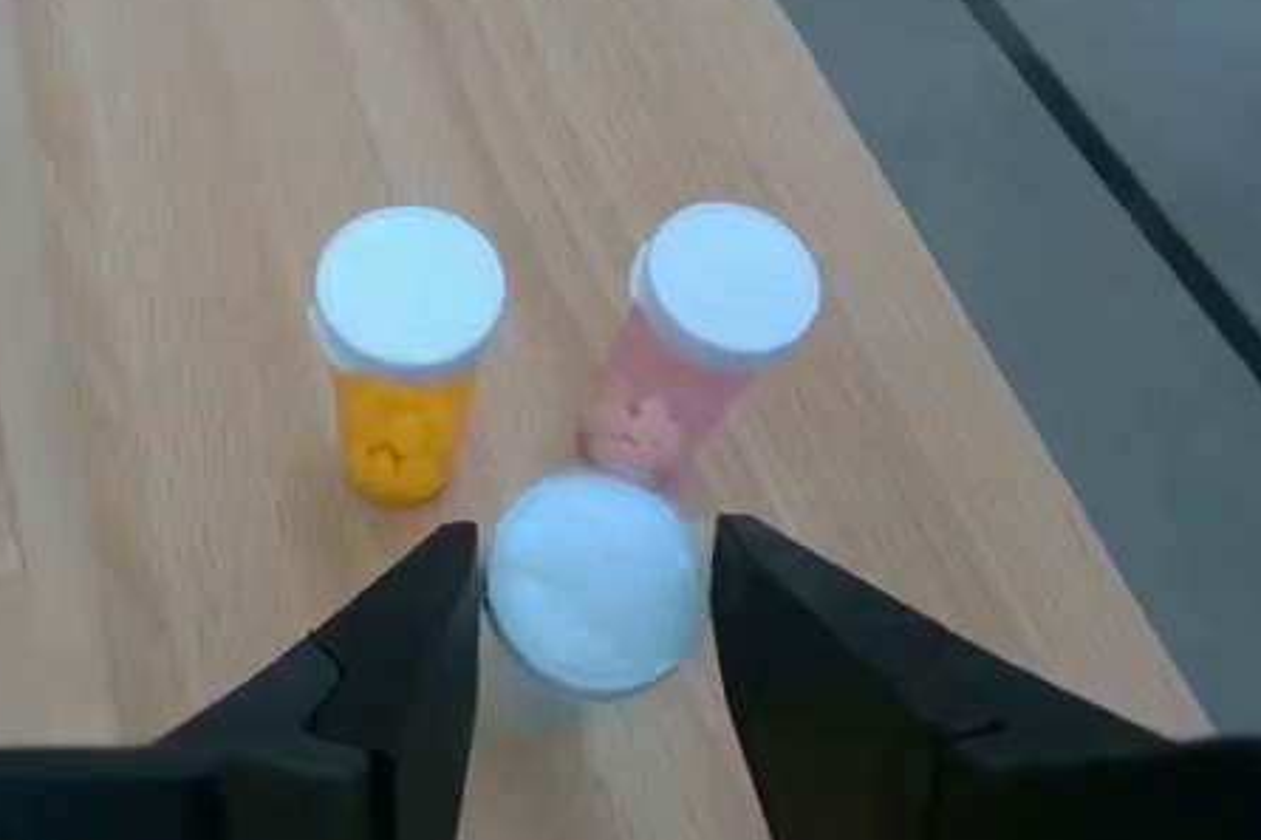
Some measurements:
<question>How far does the small orange bottle at (405, 312) lie from the point of view of this shot? Roughly is fine. Tell me briefly.</question>
<answer>Looks like 12 centimeters.</answer>
<question>How wide is the small orange bottle at (405, 312) from the gripper's point of view? Roughly is fine. Tell me briefly.</question>
<answer>Something like 2 centimeters.</answer>
